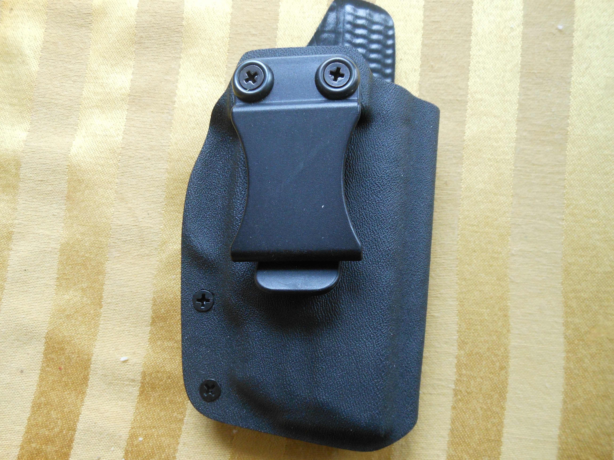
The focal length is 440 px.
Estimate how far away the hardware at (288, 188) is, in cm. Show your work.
Endpoints: (296, 55), (295, 293)
Physical size ~ 7.4 cm
Size in the image = sqrt((296 - 295)**2 + (293 - 55)**2) = 238 px
Distance from the camera = focal length * physical size / size in the image = 440 * 7.4 / 238 = 13.7 cm
